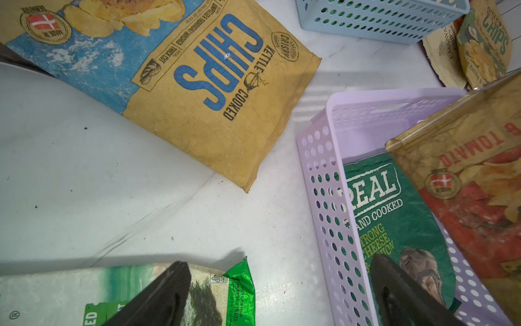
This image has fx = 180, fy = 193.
**Sharing only one half of the picture, left or right, which half would mostly show the lilac basket at (348, 137)?**
right

**If the image were mistakenly rotated 180 degrees, which side of centre would the blue basket at (391, 21) land on, right or left?**
left

